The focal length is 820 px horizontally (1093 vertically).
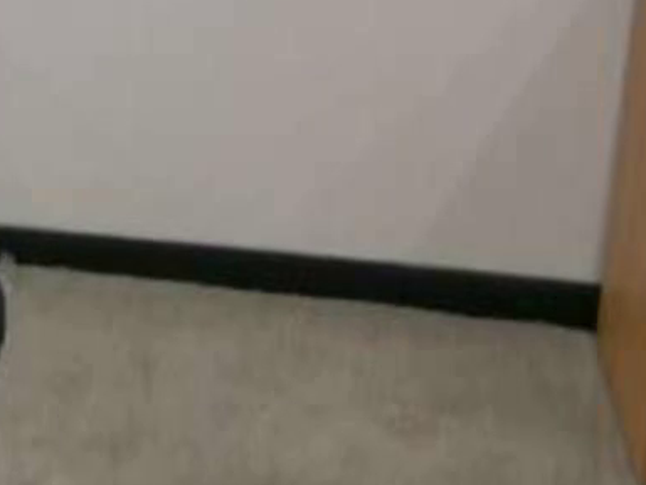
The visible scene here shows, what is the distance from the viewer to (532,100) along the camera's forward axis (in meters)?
1.089

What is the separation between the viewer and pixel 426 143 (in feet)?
3.711

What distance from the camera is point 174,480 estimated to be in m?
0.859

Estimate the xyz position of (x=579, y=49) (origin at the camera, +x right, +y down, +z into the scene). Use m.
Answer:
(0.321, -0.181, 1.062)

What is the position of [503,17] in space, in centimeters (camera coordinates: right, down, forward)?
(22.7, -21.3, 106.5)

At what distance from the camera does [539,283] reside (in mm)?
1159

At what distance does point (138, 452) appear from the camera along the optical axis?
895 mm

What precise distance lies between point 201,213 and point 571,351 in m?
0.545

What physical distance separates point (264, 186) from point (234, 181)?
4.5cm

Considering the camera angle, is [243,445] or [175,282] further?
[175,282]

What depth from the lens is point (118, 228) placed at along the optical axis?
1.246 metres

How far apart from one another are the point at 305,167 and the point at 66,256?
40.2 cm

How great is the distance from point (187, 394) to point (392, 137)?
1.273ft

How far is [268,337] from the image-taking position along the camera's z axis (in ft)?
3.664

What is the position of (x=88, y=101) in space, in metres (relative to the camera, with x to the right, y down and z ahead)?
(-0.349, -0.155, 1.197)

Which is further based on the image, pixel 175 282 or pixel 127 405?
pixel 175 282

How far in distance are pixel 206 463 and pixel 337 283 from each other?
0.381 metres

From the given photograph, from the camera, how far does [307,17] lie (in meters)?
1.109

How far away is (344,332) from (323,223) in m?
0.131

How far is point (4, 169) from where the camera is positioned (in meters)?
1.250
